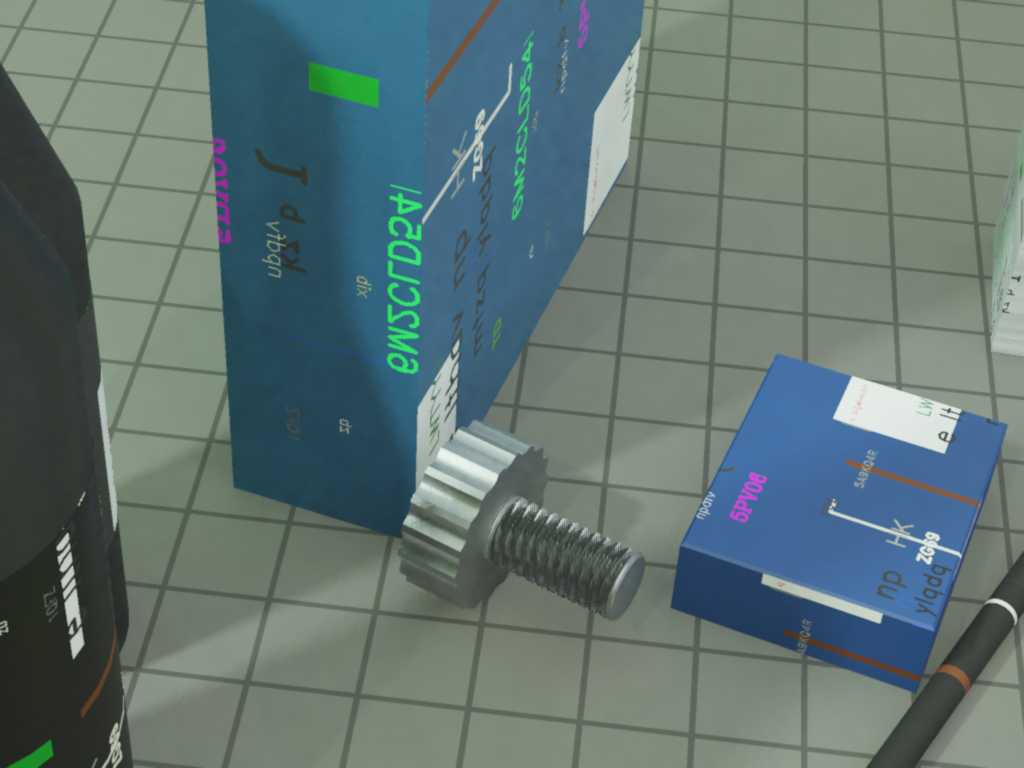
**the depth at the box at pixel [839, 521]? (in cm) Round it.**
55 centimeters.

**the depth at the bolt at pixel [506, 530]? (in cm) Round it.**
53 centimeters.

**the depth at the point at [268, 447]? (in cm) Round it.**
56 centimeters.

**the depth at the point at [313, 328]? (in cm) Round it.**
53 centimeters.

